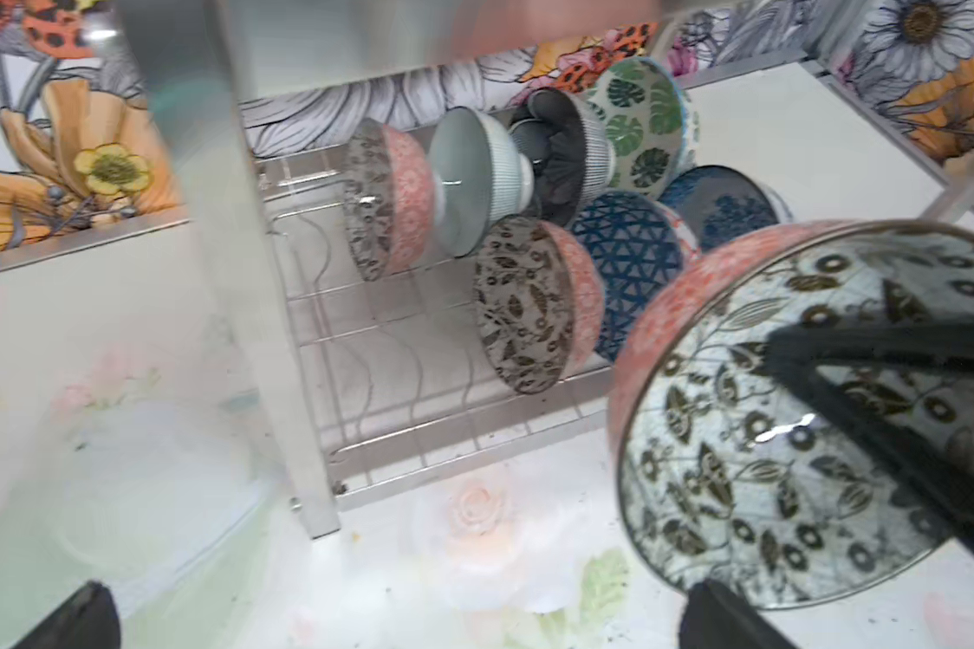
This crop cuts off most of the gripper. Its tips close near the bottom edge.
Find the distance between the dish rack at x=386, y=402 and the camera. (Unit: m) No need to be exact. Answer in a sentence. The camera sees the dish rack at x=386, y=402 at a depth of 0.45 meters.
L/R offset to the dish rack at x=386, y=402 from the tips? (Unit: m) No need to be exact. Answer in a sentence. The lateral move that lines the hand up with the dish rack at x=386, y=402 is 0.01 meters to the left.
